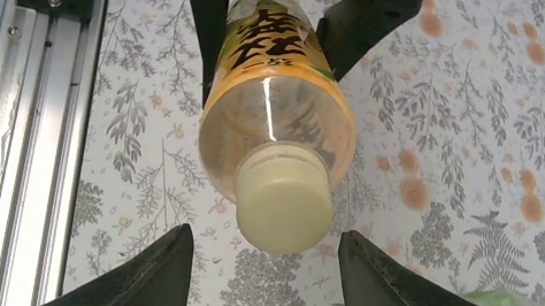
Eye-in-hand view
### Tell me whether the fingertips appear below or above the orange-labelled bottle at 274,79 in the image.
The fingertips appear below the orange-labelled bottle at 274,79 in the image.

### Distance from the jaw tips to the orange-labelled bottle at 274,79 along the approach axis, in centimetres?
4.7 centimetres ahead.

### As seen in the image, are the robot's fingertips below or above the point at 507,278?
In the image, the robot's fingertips are above the point at 507,278.

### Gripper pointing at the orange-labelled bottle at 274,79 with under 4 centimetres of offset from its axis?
yes

